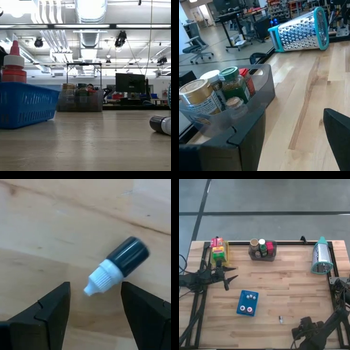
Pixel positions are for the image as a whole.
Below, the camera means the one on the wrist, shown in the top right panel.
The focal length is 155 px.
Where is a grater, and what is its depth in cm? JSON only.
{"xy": [301, 30], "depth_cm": 59.1}
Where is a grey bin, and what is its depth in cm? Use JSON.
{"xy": [239, 111], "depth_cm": 29.3}
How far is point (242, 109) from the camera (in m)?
0.30
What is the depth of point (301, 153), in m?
0.25
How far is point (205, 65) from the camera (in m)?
3.77
